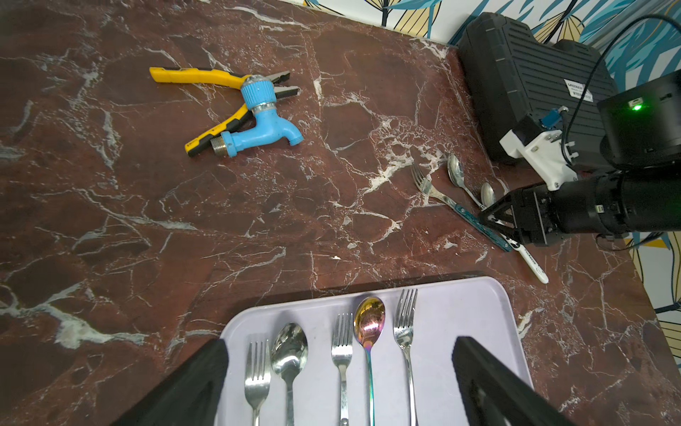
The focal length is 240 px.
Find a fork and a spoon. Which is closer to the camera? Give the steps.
Fork: pixel (424, 185), depth ~ 37.6 cm
Spoon: pixel (289, 349), depth ~ 23.3 cm
Compare the depths: 23.3 < 37.6
Answer: spoon
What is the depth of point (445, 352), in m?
0.305
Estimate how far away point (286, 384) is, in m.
0.240
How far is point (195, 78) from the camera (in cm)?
30.4
